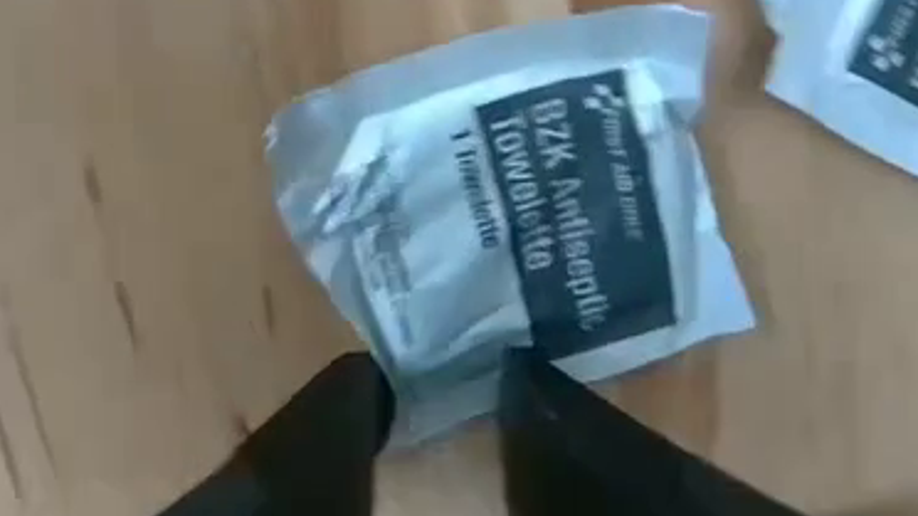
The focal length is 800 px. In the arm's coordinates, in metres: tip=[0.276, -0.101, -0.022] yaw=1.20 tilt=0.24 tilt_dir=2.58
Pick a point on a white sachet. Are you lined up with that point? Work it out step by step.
White sachet: pixel (519, 213)
Spot straight below the gripper: (449, 397)
Gap right in the picture ≈ 0.006 m
Gap up in the picture ≈ 0.026 m
Picture right, in the arm's axes = (cos(yaw), sin(yaw)) = (cos(1.20), sin(1.20)) = (0.362, 0.932)
Picture up, in the arm's axes = (-sin(yaw), cos(yaw)) = (-0.932, 0.362)
Move = gap right × picture right + gap up × picture up = 0.006 × (0.362, 0.932) + 0.026 × (-0.932, 0.362) = (-0.022, 0.015) m
Goal = tip + move = (0.276, -0.101) + (-0.022, 0.015) = (0.254, -0.086) m
Length of the move = √((-0.022)² + 0.015²) = 0.027 m
Lined up (within 0.02 m)? 0.027 ≥ 0.02, so no
